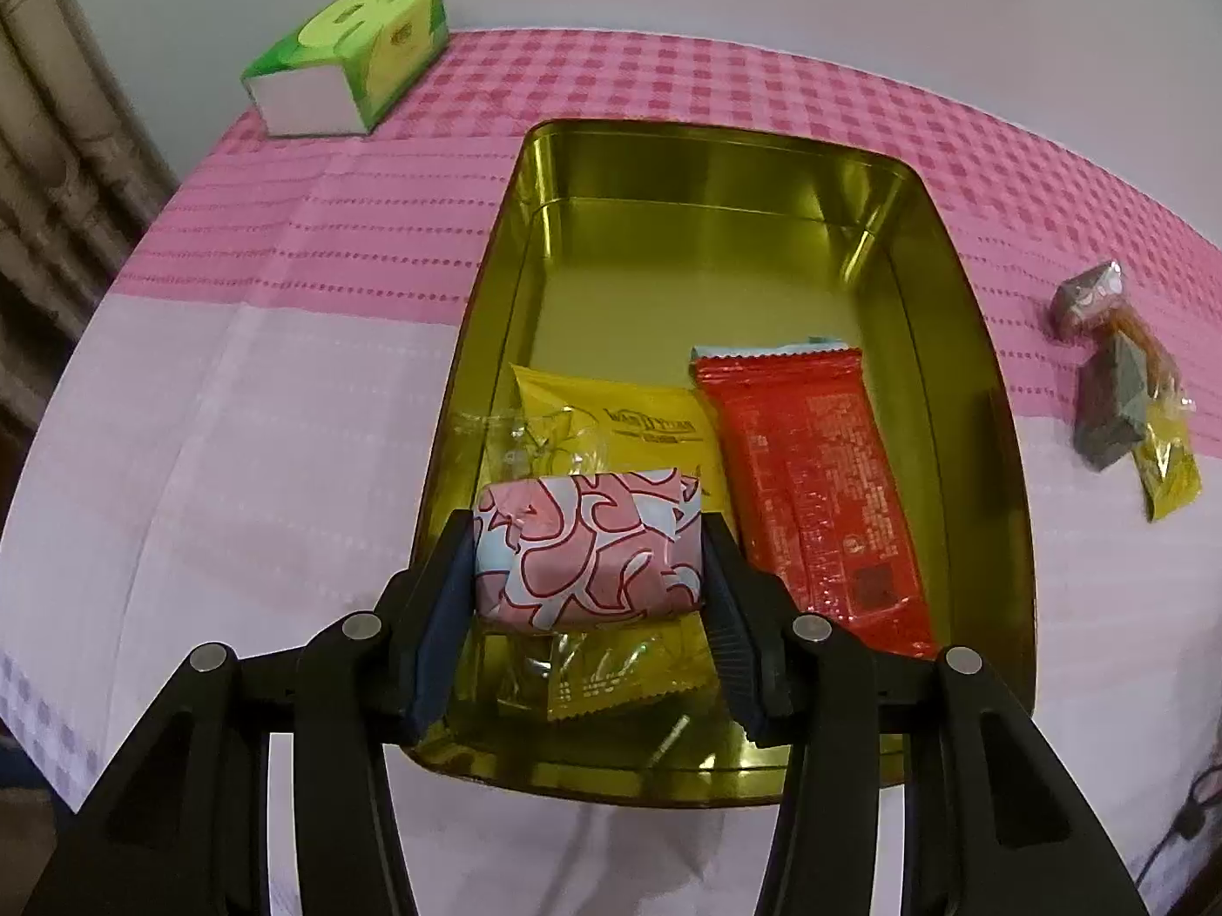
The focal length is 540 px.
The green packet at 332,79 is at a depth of 261mm.
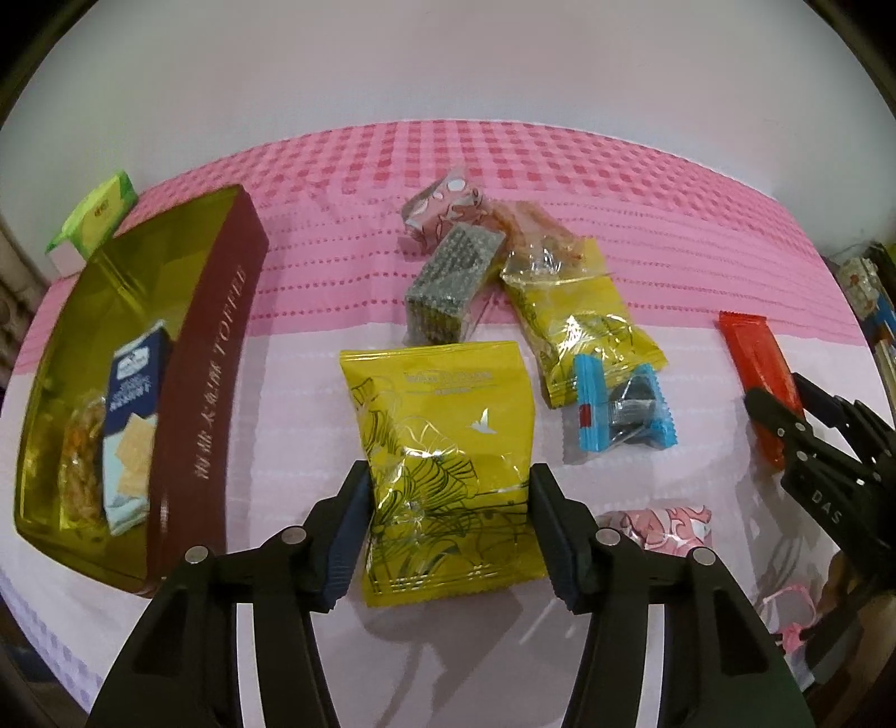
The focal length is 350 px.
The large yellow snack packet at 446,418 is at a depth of 111mm.
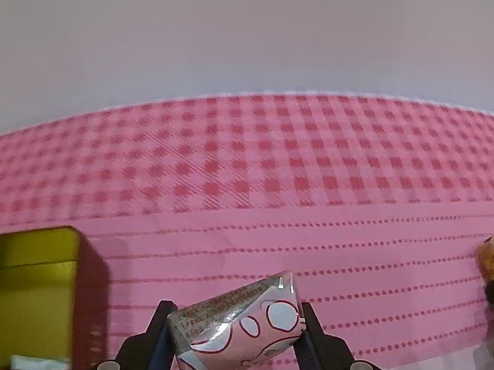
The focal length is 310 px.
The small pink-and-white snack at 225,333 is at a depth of 87mm.
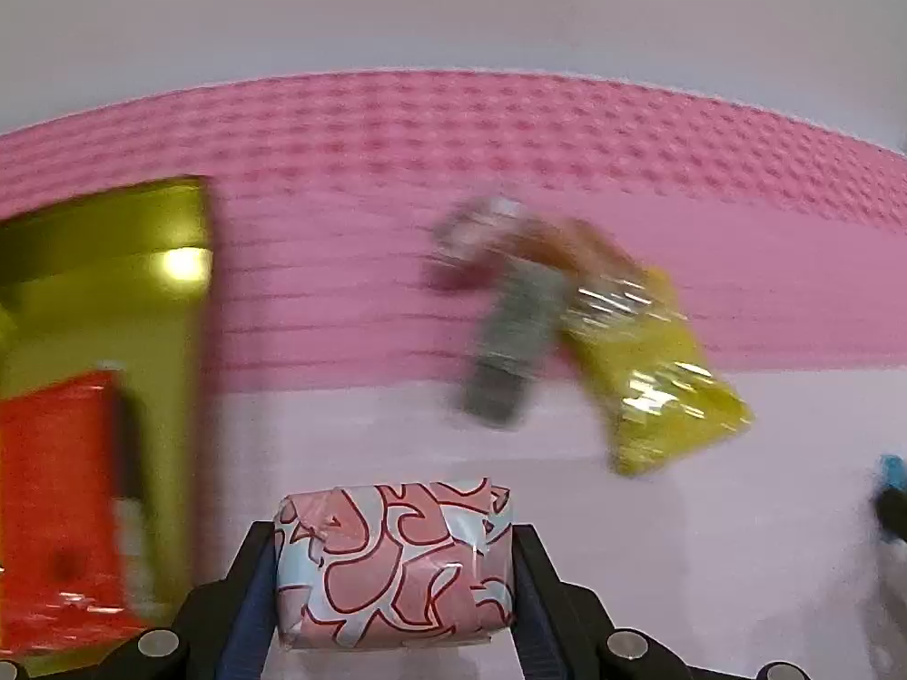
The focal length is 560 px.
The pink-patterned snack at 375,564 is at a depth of 102mm.
